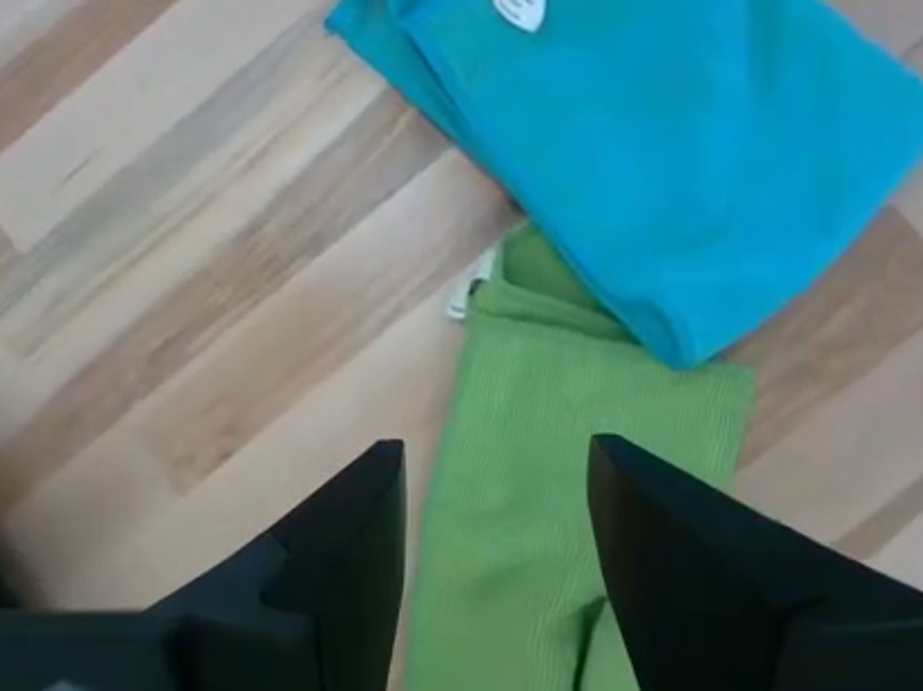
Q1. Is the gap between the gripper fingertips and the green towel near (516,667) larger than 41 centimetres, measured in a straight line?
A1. no

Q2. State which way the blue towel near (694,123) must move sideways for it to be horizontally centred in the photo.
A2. left

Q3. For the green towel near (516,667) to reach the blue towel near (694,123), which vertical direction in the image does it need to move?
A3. up

